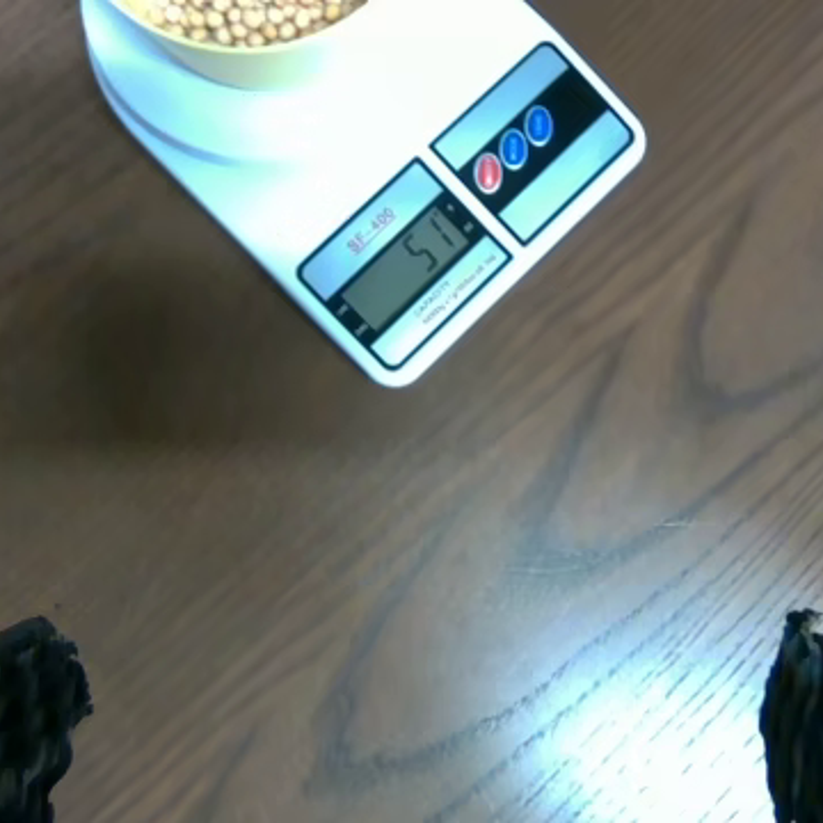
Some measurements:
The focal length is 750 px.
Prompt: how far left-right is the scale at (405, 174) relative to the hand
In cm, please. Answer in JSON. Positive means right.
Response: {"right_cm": -0.9}

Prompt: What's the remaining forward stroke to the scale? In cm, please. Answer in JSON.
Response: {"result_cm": 23.3}

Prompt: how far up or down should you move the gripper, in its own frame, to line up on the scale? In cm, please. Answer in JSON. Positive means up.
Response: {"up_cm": 2.8}

